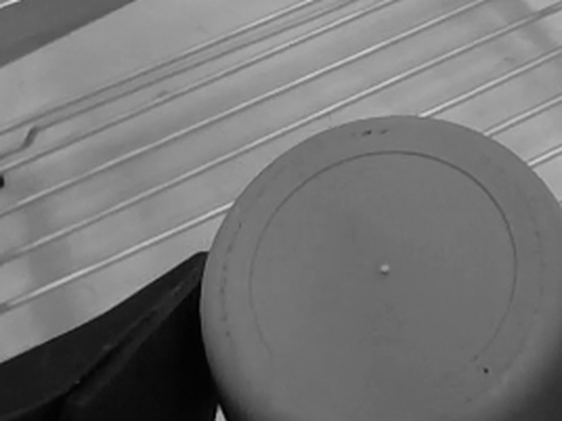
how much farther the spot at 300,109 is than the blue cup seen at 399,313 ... 32.1 cm
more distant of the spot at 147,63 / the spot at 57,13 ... the spot at 147,63
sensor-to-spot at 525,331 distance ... 10.1 cm
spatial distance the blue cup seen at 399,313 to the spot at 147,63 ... 39.1 cm
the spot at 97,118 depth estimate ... 45.9 cm
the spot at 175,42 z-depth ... 47.9 cm
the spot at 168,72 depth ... 46.6 cm
